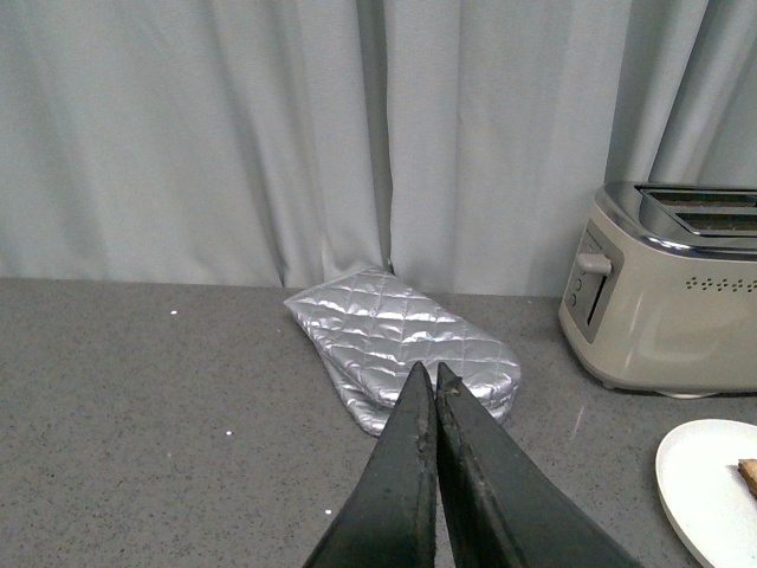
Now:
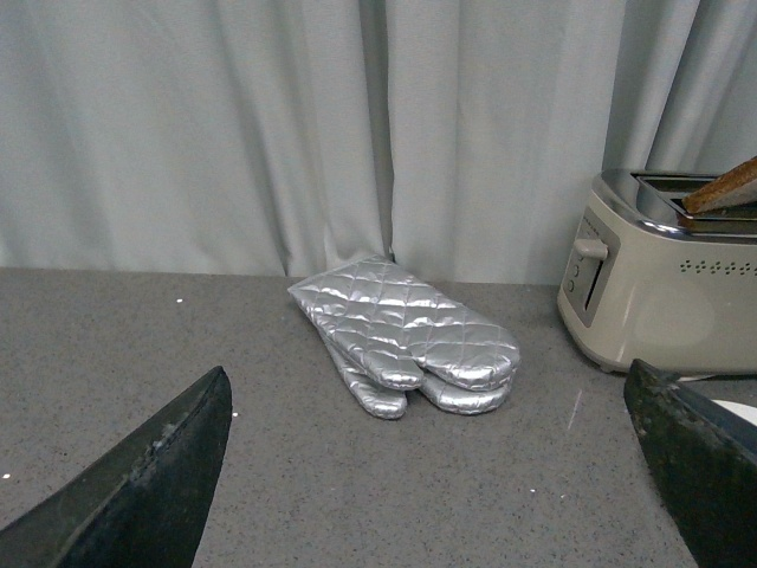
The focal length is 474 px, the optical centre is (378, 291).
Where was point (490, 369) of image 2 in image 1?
[490, 388]
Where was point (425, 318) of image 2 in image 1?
[424, 333]
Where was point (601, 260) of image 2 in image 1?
[604, 276]
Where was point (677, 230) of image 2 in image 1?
[682, 246]
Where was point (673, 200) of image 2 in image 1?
[678, 214]
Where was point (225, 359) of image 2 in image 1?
[219, 374]
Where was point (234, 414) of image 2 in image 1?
[228, 433]
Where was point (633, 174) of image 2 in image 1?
[636, 186]
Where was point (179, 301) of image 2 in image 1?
[173, 312]
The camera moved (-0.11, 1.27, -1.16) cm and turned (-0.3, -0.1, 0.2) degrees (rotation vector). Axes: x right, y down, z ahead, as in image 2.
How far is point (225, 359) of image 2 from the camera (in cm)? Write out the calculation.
Match in image 1: (219, 374)
Lens distortion: small
With the camera's turn undone = (219, 374) rotated by (0.3, 0.1, -0.2) degrees = (220, 372)
Parallax in y = 372 − 359 = 13 px
Pixels from centre = 372 − 291 = 81 px
Depth = (focal length × move down − pixels from centre × move ahead) ÷ parallax = (474 × 1.27 − 81 × (-1.16)) ÷ 13 = (601.98 − (-93.96)) ÷ 13 = 695.94 ÷ 13 = 53.5 cm
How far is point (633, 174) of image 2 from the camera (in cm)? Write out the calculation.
Match in image 1: (636, 186)
Lens distortion: small
With the camera's turn undone = (636, 186) rotated by (0.3, 0.1, -0.2) degrees = (637, 182)
Parallax in y = 182 − 174 = 8 px, too small to triangulate
Depth ≈ 54.3 cm
